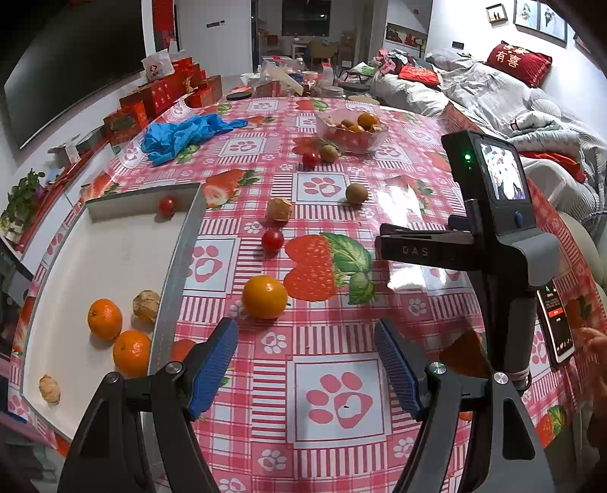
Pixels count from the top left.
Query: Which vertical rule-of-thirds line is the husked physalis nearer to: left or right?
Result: Left.
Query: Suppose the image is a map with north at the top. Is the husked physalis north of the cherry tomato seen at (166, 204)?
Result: No.
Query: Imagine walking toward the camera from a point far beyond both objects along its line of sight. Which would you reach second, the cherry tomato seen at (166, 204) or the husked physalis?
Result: The husked physalis.
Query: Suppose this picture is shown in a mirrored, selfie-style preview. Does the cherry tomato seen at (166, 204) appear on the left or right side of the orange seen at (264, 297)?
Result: Right.
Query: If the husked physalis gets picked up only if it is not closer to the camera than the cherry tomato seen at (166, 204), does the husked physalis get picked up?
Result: No.
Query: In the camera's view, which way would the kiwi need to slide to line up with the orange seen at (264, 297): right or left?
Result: Left.
